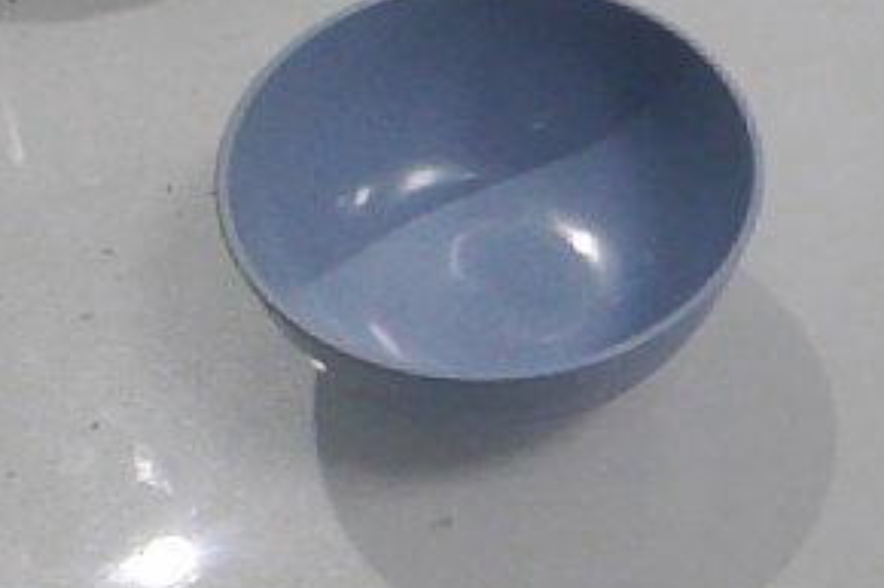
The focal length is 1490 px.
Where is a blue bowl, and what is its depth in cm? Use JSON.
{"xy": [489, 181], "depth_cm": 43.1}
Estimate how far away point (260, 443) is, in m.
0.389
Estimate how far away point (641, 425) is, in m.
0.391
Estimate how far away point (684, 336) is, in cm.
35.2
